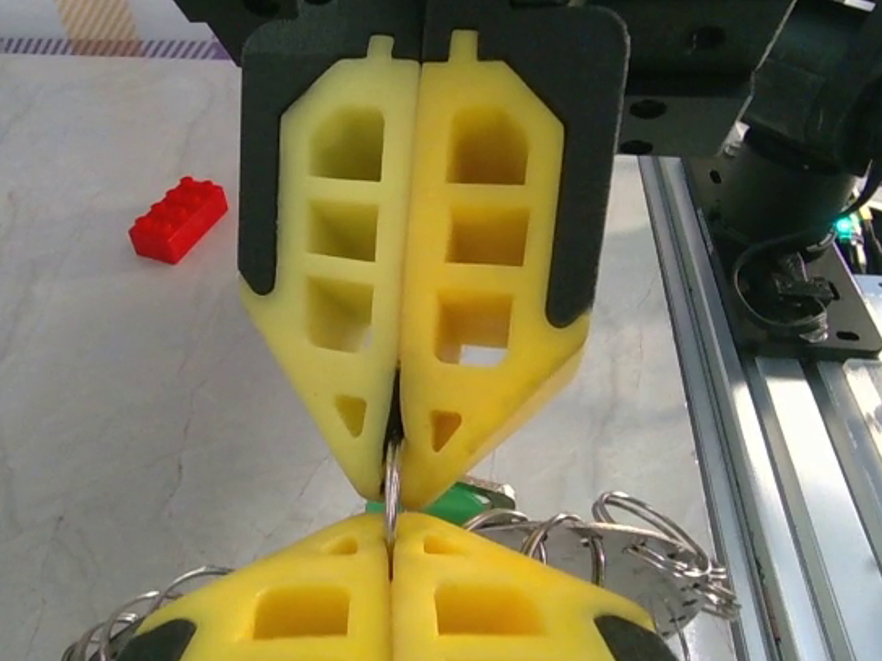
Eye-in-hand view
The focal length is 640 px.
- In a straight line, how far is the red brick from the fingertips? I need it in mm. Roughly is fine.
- 350 millimetres.
